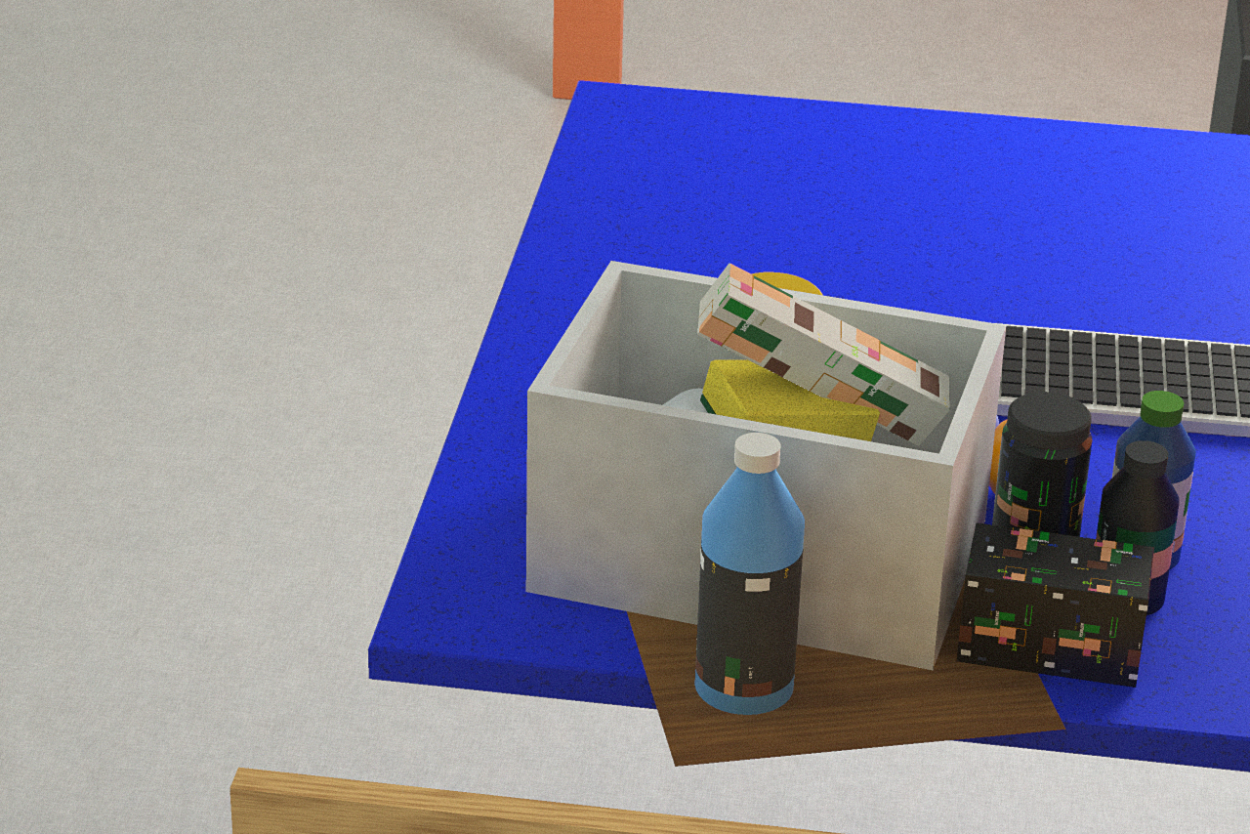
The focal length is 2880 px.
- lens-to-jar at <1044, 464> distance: 7 ft.
